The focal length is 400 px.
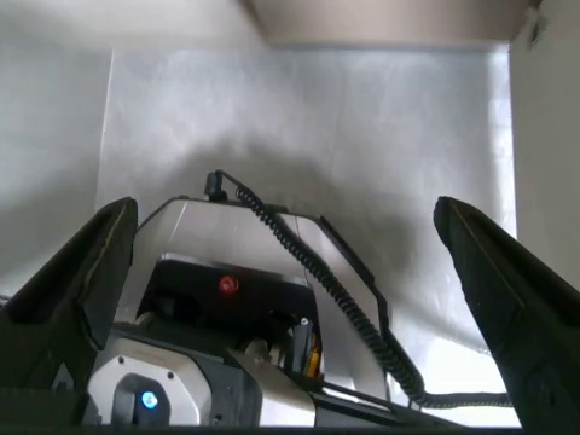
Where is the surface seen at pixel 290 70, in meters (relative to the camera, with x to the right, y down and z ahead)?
(-0.001, -0.297, 0.797)

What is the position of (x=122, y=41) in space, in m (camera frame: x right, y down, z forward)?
(-0.284, -0.298, 0.641)

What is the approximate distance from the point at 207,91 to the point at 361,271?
52.7 cm

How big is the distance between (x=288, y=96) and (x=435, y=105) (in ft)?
0.918

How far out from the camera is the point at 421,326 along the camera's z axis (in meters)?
0.769

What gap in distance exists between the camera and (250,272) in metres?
0.589

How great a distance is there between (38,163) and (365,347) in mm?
715

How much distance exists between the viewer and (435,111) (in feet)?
2.428

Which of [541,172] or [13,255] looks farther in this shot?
[13,255]

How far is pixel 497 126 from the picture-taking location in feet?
2.362

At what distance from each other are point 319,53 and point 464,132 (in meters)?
0.309

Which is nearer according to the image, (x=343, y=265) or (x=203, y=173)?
(x=343, y=265)

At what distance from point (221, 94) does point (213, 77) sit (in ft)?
0.138

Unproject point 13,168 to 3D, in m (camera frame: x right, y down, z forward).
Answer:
(-0.530, -0.094, 0.709)

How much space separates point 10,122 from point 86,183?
0.258 m

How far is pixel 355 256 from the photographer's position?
0.584 meters

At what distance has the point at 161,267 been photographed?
0.626 meters

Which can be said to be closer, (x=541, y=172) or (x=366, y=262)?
(x=541, y=172)

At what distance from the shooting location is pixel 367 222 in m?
0.784

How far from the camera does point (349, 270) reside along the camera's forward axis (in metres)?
0.567

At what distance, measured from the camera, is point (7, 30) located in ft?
2.006
